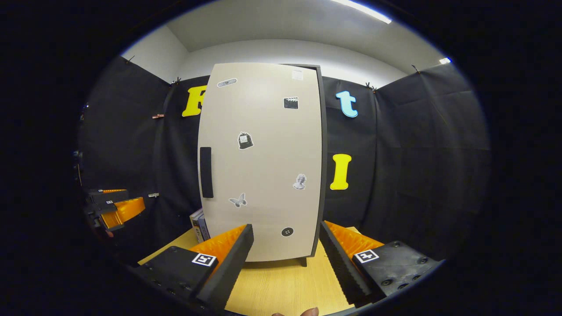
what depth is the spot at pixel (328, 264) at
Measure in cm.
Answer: 12.7 cm
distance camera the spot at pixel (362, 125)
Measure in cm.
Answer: 26.7 cm
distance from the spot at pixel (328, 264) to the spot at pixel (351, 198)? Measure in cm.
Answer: 18.1 cm
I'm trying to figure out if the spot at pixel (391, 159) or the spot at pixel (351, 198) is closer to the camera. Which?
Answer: the spot at pixel (391, 159)
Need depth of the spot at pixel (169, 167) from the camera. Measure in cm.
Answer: 25.7 cm
